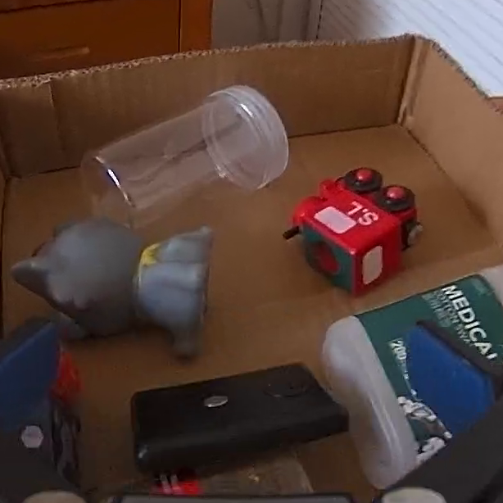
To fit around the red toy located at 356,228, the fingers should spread 4.8 centimeters.
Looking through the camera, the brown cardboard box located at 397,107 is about 36.5 centimeters away.
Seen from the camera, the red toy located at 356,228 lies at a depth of 25.4 centimeters.
